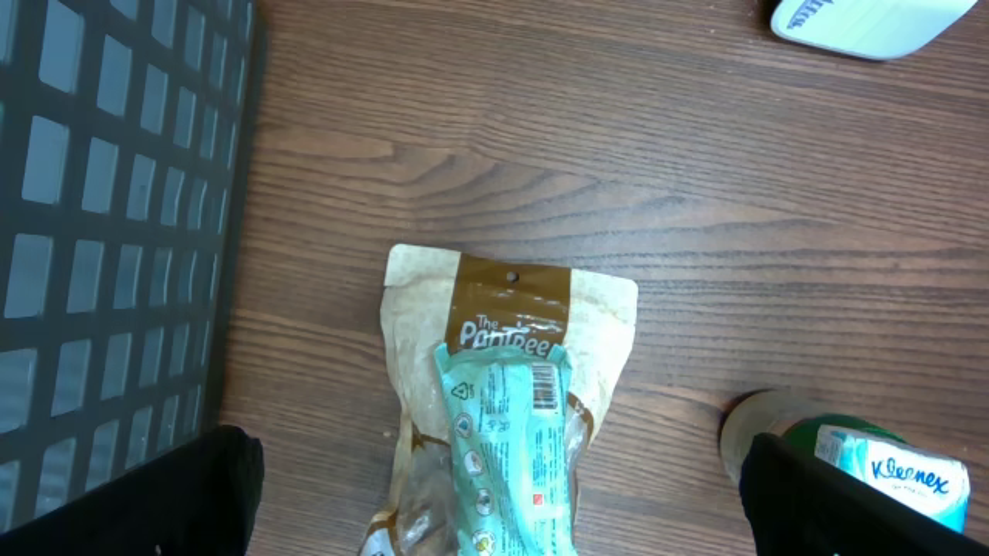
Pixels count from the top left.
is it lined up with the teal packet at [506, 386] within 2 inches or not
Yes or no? no
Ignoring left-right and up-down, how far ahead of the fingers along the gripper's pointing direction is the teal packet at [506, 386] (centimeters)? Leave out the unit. 14.3
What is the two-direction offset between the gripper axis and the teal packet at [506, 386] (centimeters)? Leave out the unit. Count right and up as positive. (0.6, -9.6)
